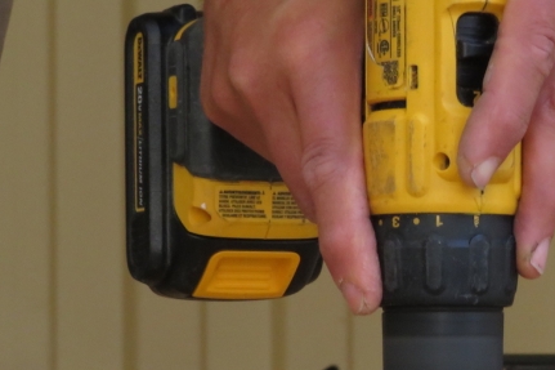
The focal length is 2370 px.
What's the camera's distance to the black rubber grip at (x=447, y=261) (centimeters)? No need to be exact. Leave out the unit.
108

